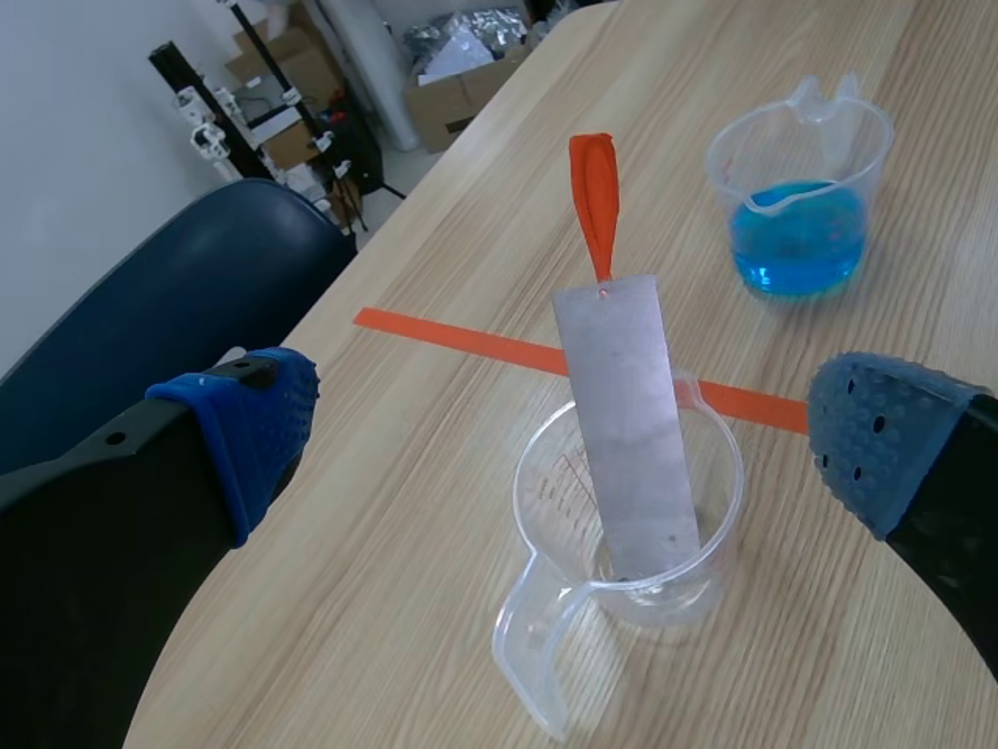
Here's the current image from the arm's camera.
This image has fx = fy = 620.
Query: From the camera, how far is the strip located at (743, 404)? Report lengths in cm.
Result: 34.4 centimetres
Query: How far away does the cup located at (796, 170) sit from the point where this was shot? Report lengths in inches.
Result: 15.3 inches
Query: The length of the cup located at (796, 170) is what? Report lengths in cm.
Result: 11.2 centimetres
